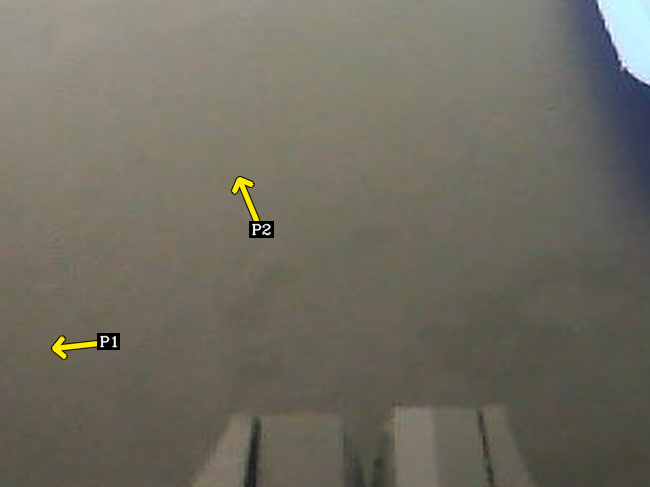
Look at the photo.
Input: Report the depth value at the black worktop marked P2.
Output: The black worktop marked P2 sits about 0.396 m away.
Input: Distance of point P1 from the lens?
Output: Estimated at 0.346 m.
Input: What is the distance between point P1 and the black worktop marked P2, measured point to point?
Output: Close to 0.095 m.
